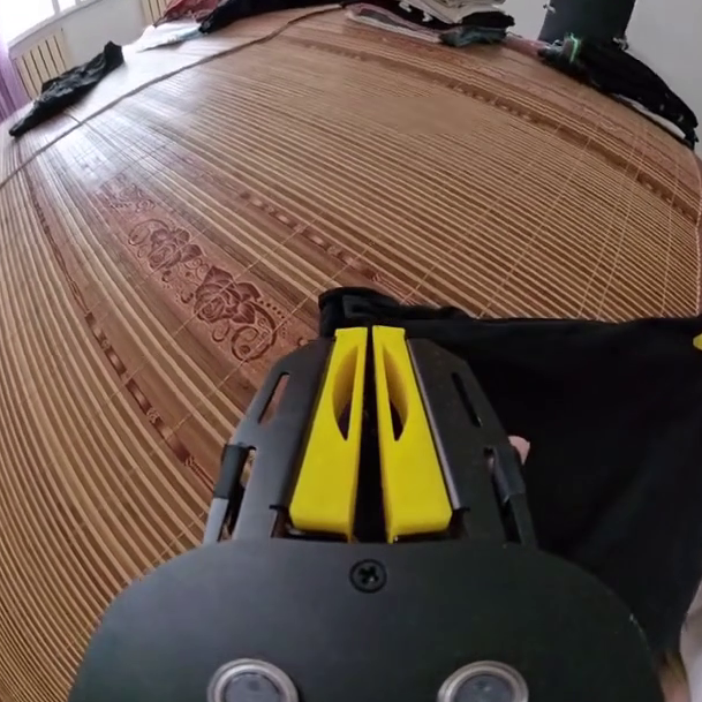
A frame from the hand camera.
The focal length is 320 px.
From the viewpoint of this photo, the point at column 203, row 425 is 7.6 in away.
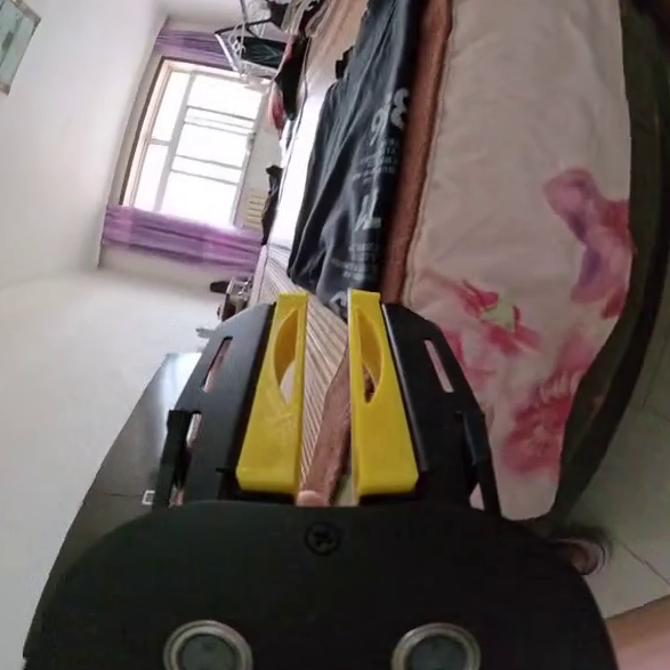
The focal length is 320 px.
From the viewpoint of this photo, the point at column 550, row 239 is 7.9 in away.
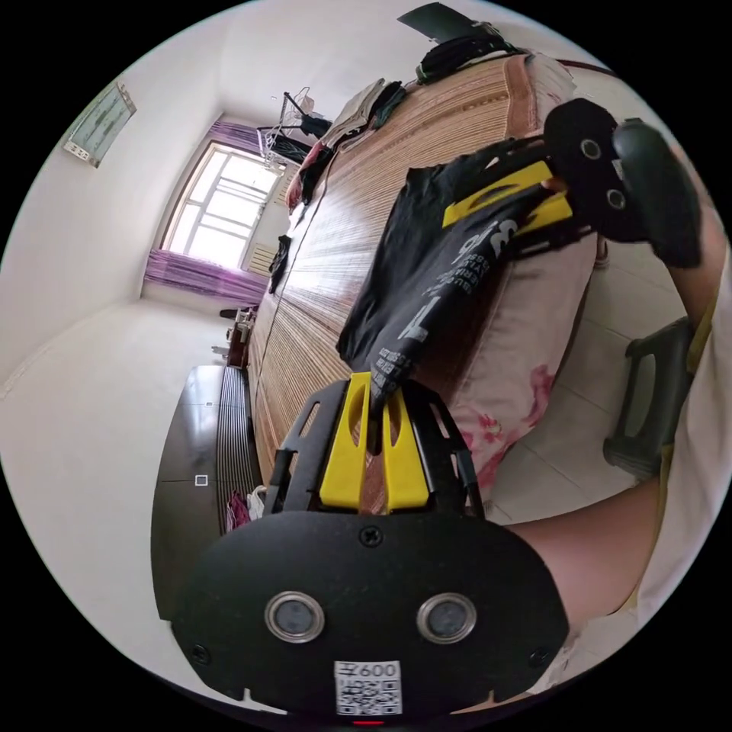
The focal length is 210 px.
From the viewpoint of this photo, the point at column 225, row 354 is 87.9 in away.
